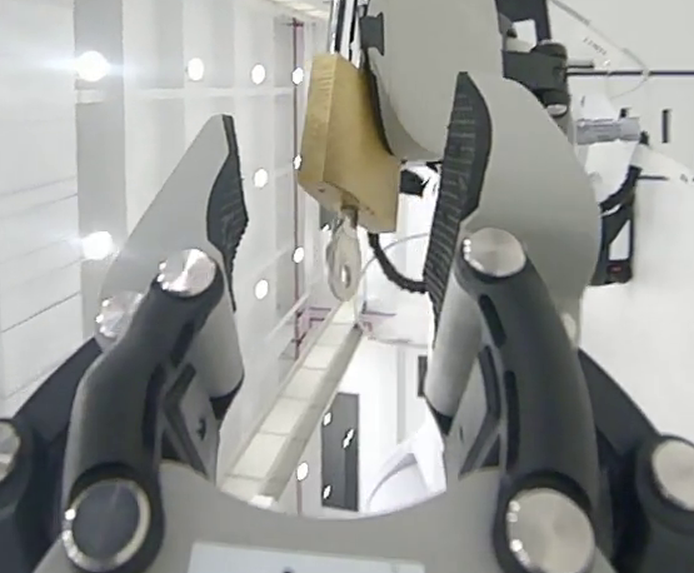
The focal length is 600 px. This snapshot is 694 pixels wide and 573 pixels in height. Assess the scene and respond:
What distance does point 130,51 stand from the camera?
486.9 cm

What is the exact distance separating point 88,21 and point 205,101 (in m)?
1.804

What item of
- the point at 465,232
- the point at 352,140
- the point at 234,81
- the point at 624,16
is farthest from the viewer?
the point at 234,81

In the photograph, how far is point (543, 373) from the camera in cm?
8.9

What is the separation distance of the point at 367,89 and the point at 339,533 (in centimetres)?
16.0

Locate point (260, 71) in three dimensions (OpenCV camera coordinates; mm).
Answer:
(-996, -2615, 7049)

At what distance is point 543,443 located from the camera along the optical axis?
3.26 inches

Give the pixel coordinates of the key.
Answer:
(343, 262)

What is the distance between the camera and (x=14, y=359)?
429.4cm

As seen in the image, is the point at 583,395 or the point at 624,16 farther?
the point at 624,16

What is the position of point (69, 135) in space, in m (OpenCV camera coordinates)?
(-2.181, -1.155, 4.518)

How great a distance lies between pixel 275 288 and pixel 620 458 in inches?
299.82

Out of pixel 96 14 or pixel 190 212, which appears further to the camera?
pixel 96 14

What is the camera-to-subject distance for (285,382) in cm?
795.7

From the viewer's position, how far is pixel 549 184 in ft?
0.368

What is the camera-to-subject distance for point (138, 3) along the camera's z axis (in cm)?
485.6

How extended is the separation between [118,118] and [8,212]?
142.1 centimetres

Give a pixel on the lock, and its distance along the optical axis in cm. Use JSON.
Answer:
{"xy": [352, 143], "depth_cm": 20.4}

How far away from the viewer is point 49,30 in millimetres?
4035
